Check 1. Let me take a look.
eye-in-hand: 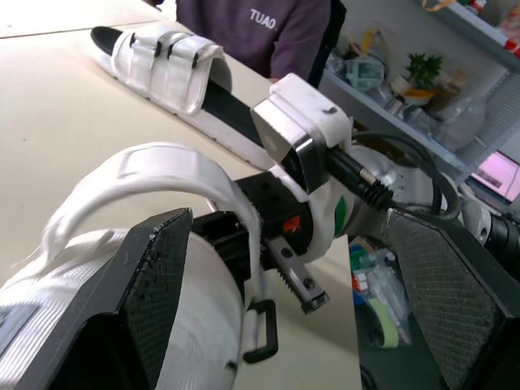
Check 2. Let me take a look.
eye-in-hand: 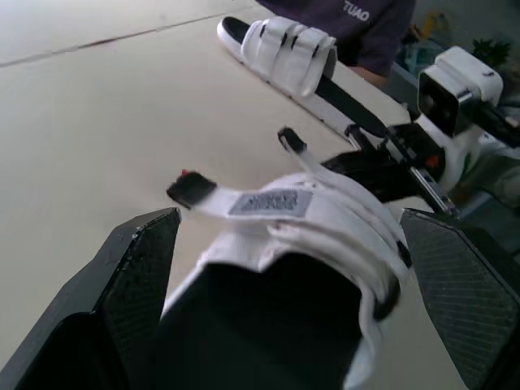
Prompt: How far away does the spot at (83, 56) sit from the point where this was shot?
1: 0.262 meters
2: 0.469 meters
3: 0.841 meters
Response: 1

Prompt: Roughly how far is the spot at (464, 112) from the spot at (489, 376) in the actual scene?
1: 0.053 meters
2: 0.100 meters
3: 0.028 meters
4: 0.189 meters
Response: 4

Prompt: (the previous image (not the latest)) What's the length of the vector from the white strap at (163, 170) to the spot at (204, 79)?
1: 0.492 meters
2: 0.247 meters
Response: 2

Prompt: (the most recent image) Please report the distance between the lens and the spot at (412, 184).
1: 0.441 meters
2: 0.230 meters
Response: 2

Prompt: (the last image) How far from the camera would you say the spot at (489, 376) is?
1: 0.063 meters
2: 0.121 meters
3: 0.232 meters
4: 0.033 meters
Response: 1

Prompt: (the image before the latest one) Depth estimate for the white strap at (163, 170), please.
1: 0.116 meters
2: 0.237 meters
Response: 1

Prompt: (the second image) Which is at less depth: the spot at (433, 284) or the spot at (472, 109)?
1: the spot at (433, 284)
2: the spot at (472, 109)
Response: 1

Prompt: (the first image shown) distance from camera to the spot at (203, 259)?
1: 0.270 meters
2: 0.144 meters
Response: 2

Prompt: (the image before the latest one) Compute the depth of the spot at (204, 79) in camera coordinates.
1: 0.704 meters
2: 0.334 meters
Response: 2

